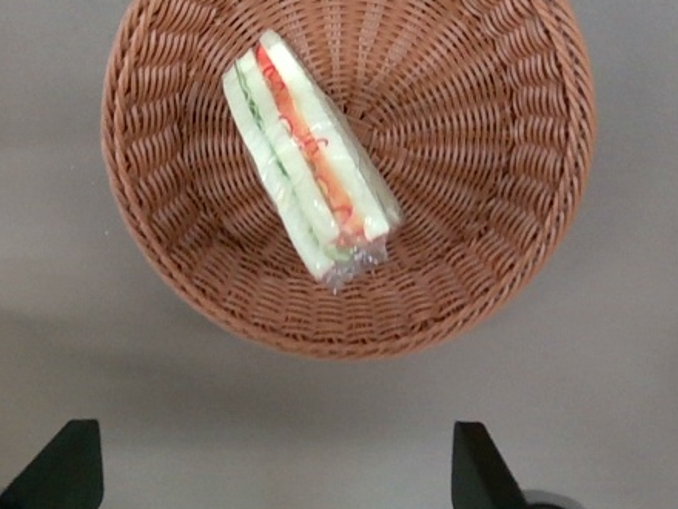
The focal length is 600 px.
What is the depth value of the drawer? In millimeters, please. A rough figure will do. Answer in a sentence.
I can't tell, because I don't see any drawer.

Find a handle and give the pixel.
This image doesn't seem to have a handle in it.

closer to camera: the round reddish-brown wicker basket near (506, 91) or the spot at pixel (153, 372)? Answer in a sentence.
It's the round reddish-brown wicker basket near (506, 91).

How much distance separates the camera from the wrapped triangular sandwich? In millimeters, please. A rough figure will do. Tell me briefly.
316mm.

